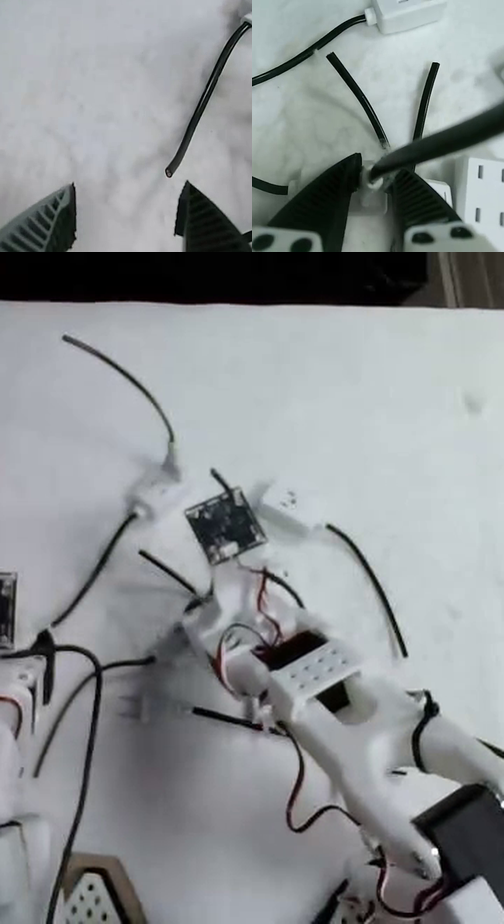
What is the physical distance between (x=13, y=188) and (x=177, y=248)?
9.0cm

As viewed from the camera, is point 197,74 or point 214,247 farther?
point 197,74

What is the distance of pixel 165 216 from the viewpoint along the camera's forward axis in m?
0.177

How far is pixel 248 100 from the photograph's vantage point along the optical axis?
0.197 m

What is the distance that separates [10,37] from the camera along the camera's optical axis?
0.754 ft

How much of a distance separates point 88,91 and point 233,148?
3.36 inches

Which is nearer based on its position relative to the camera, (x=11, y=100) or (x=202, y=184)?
(x=202, y=184)

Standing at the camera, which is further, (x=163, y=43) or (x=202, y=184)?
(x=163, y=43)

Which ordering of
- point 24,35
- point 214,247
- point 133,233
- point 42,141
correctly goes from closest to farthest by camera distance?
point 214,247
point 133,233
point 42,141
point 24,35

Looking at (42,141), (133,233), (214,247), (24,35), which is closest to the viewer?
(214,247)

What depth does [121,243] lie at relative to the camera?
0.174 metres

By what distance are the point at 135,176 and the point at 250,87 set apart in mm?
79

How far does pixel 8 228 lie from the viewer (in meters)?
0.096

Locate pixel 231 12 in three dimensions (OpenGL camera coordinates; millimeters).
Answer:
(63, 68, -220)

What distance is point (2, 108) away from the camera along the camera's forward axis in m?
0.209

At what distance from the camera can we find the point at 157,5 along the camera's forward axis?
8.93 inches

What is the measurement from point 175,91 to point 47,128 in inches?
2.98

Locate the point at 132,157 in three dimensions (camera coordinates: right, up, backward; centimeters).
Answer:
(0.4, -1.7, -19.0)

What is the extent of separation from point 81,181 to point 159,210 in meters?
0.043

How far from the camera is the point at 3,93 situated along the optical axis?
0.213 metres

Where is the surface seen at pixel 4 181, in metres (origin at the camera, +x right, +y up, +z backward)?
(-0.067, -0.031, -0.190)

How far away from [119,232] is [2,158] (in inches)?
3.06

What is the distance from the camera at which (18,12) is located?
0.238 m
